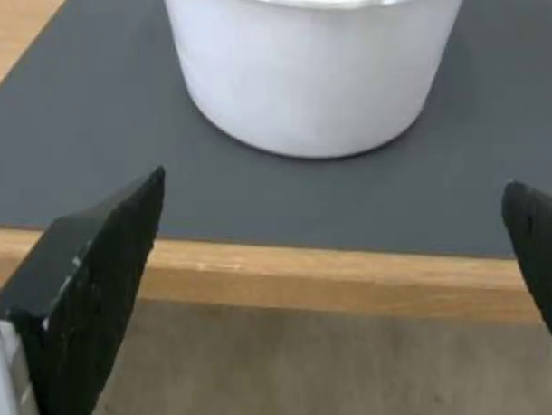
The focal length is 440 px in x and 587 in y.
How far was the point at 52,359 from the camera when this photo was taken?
0.078 meters

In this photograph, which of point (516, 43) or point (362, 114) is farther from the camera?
point (516, 43)

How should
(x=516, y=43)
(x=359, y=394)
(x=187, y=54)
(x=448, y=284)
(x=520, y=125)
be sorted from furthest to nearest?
(x=359, y=394) → (x=516, y=43) → (x=520, y=125) → (x=187, y=54) → (x=448, y=284)

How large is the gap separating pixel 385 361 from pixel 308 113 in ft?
3.146

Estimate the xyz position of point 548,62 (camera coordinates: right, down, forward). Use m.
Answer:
(0.242, -0.096, 0.373)

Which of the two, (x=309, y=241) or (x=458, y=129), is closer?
(x=309, y=241)

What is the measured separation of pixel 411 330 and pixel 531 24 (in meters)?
0.852

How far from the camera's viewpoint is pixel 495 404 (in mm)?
1050

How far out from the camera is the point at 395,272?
0.770 feet

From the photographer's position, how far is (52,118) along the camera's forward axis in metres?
0.304

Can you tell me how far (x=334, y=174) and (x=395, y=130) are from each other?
49 mm

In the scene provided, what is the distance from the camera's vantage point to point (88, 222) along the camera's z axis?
0.097 meters

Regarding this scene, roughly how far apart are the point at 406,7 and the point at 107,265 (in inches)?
7.32

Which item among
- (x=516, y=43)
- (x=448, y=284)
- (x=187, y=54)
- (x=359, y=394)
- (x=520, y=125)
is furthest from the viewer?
(x=359, y=394)

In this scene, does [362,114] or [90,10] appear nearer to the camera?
[362,114]

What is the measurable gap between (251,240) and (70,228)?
0.500 feet

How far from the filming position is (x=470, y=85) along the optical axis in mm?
346

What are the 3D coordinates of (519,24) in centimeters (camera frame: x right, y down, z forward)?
(24.0, -13.4, 41.5)

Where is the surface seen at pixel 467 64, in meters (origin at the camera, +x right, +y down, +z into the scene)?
(0.164, -0.091, 0.366)

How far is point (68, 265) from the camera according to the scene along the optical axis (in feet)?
0.283

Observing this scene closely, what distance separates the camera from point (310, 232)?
24.8 centimetres

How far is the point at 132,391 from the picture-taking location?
1060 mm

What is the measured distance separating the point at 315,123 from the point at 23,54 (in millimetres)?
246
